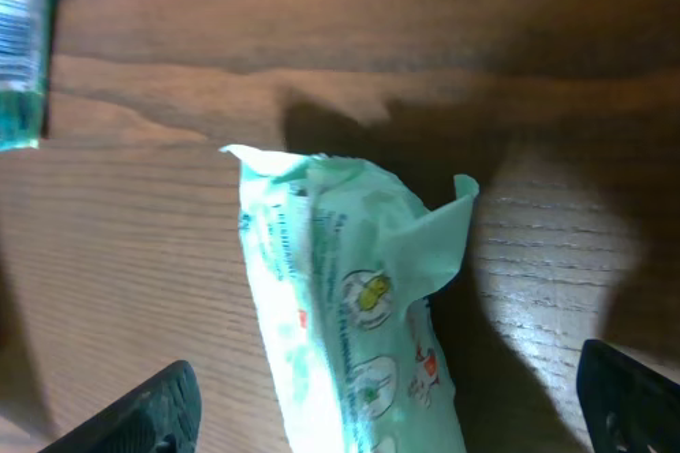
If tape were laid horizontally from the left edge of the picture, which would it reach using less tape, the barcode @ (14, 55) or the green packet @ (350, 251)?
the barcode
Should a hand pushing the barcode @ (14, 55) toward the gripper rest on its left side, camera's view?
yes
Which has less clearance from the photo's top edge, the green packet @ (350, 251) or the barcode @ (14, 55)?
the barcode
Suppose you tipped the photo onto its side so its top edge faced right. Which of the barcode @ (14, 55) or the green packet @ (350, 251) would sit nearer the right edge?
the barcode
